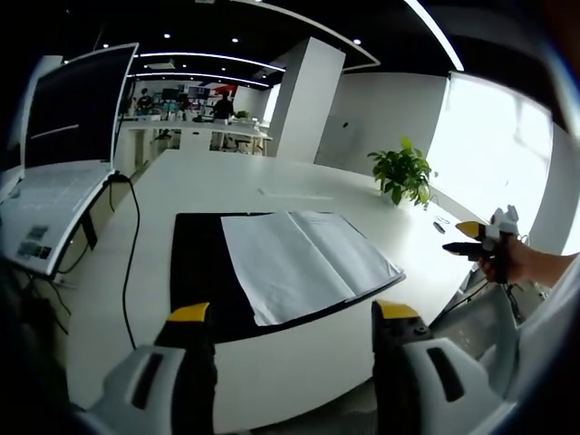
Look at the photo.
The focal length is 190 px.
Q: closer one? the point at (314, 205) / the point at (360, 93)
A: The point at (314, 205)
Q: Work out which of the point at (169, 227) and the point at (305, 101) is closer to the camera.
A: The point at (169, 227)
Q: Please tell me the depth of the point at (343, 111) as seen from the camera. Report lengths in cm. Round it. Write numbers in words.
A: Three hundred thirty-four centimetres
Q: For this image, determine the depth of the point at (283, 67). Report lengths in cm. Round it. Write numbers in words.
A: Four hundred eighteen centimetres
